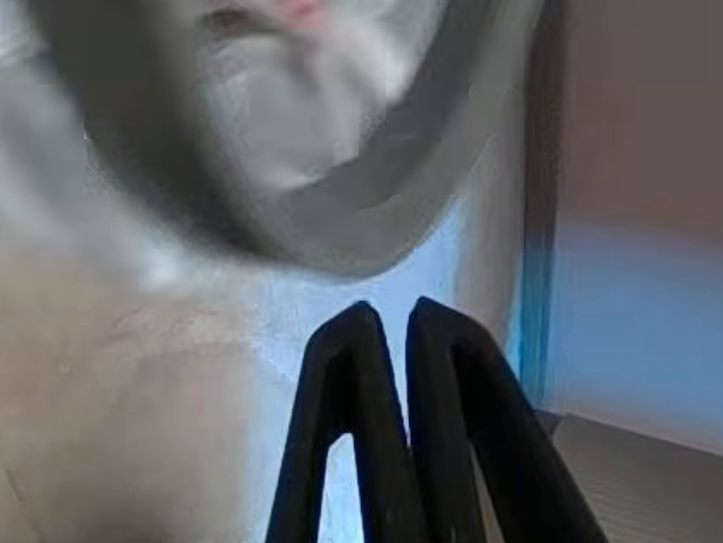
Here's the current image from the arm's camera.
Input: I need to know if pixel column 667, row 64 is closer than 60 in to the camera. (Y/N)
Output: Y
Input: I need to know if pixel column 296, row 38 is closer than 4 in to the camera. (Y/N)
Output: N
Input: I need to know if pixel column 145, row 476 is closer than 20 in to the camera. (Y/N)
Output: N
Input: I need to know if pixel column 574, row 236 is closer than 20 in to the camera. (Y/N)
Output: N
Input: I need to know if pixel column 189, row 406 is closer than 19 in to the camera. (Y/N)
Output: N
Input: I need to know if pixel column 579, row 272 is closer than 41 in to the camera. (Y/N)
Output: N
